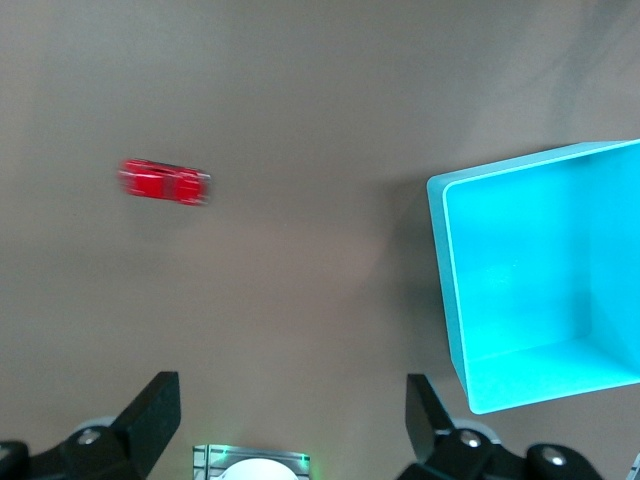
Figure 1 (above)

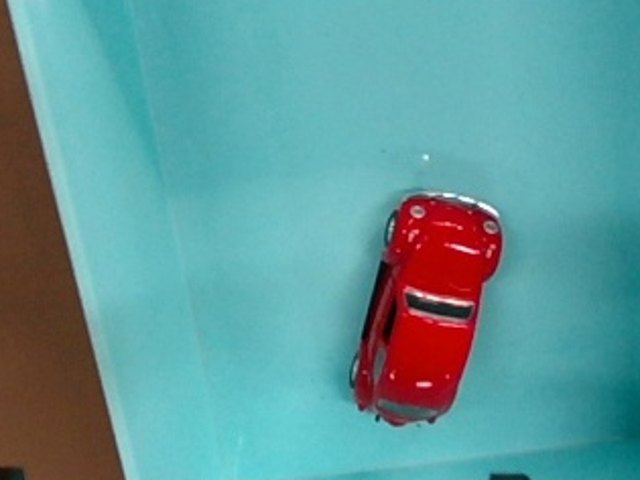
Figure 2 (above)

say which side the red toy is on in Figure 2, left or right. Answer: right
